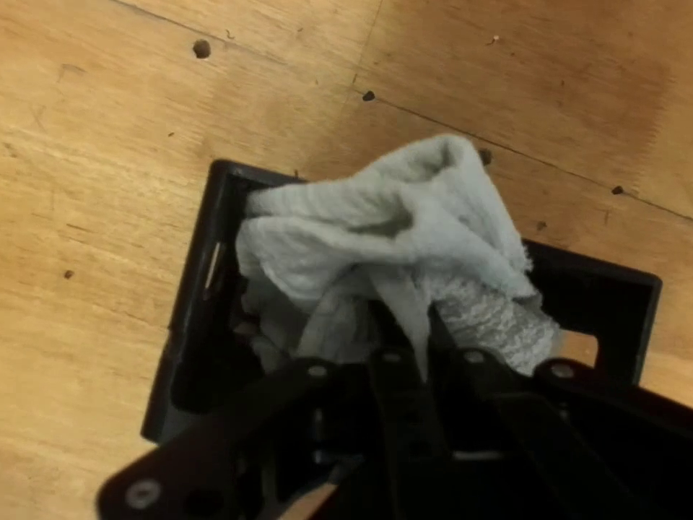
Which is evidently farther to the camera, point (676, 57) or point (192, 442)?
point (676, 57)

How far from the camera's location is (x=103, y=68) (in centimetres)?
26.2

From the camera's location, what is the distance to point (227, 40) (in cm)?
27.2

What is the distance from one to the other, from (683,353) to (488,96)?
0.180 m

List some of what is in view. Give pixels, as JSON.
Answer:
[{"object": "light grey-white fabric cloth", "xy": [377, 249]}]

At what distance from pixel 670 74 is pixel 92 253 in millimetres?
326

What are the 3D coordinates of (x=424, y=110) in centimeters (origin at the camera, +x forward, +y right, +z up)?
(28.7, 4.1, 8.0)

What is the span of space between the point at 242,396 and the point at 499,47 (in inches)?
10.03

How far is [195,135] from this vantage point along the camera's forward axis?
269mm

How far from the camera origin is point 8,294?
0.255 m

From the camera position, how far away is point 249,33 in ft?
0.897

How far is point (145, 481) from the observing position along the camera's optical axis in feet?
0.277

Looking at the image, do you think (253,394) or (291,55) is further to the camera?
(291,55)

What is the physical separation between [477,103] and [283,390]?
0.227 meters

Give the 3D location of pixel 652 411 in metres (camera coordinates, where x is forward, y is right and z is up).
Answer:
(0.111, 0.061, -0.030)

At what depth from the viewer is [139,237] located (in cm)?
26.5

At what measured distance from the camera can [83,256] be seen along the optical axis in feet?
0.854

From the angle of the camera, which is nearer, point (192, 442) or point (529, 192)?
point (192, 442)
